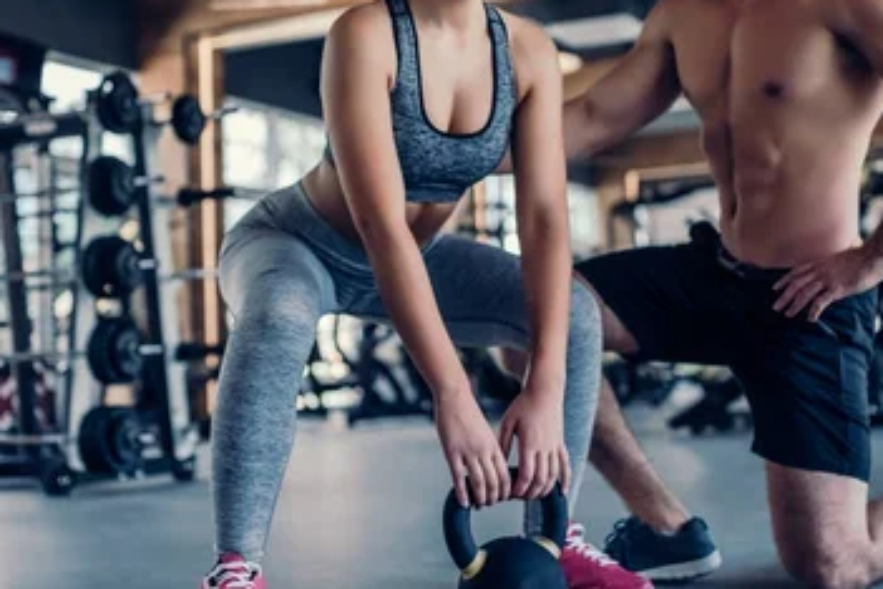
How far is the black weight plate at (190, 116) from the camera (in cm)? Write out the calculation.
Edges: (188, 94), (188, 145)
Real span: about 18.9 cm
Span in the image = 145 - 94 = 51 px
Focal length: about 1320 px
Depth = focal length * real span / span in the image = 1320 * 18.9 / 51 = 489.2 cm
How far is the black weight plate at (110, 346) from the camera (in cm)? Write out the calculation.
Edges: (114, 315), (114, 384)
Real span: about 23.1 cm
Span in the image = 384 - 315 = 69 px
Depth = focal length * real span / span in the image = 1320 * 23.1 / 69 = 441.9 cm
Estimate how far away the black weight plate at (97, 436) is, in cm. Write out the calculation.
Edges: (96, 406), (103, 475)
Real span: about 23.0 cm
Span in the image = sqrt((103 - 96)^2 + (475 - 406)^2) = 69 px
Depth = focal length * real span / span in the image = 1320 * 23.0 / 69 = 440.0 cm
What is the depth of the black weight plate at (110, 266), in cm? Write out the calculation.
Edges: (110, 235), (110, 298)
Real span: about 21.3 cm
Span in the image = 298 - 235 = 63 px
Depth = focal length * real span / span in the image = 1320 * 21.3 / 63 = 446.3 cm
